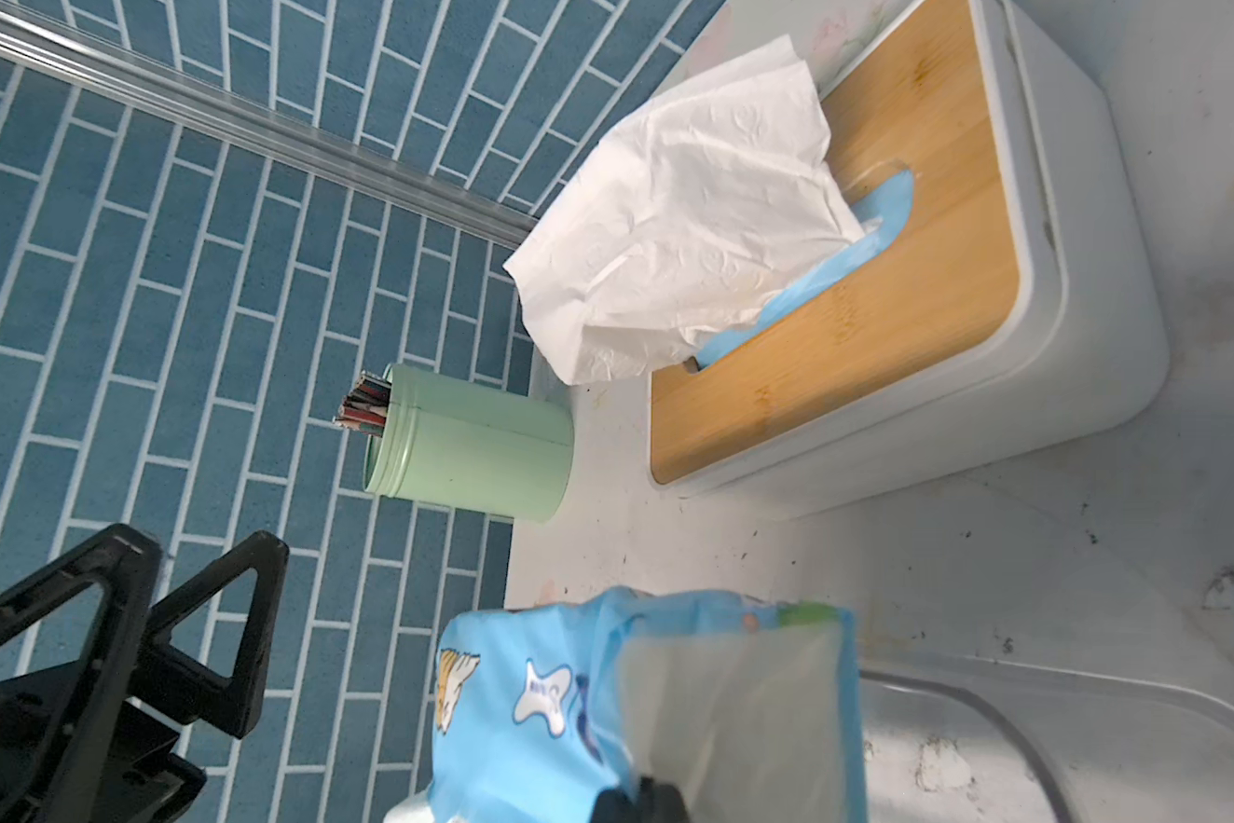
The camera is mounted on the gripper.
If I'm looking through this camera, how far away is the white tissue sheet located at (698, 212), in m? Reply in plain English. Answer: Seen from the camera, the white tissue sheet located at (698, 212) lies at a depth of 0.208 m.
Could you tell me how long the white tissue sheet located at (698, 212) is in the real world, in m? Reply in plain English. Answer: Lengthwise, the white tissue sheet located at (698, 212) comes in at around 0.122 m.
